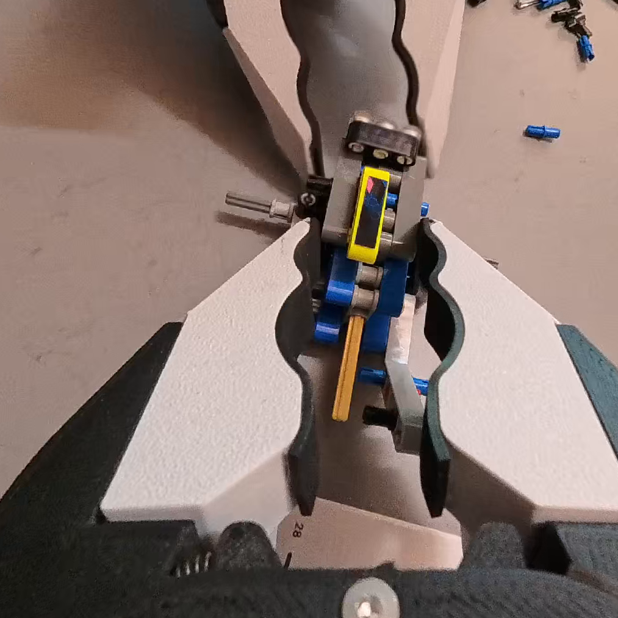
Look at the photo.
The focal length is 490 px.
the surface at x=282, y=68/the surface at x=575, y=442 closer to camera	The surface at x=575, y=442.
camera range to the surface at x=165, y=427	7.8 centimetres.
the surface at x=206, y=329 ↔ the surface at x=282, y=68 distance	10.7 centimetres.
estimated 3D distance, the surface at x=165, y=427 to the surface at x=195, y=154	13.9 centimetres.
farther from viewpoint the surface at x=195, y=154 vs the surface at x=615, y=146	The surface at x=615, y=146.
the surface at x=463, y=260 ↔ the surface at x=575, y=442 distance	4.9 centimetres.
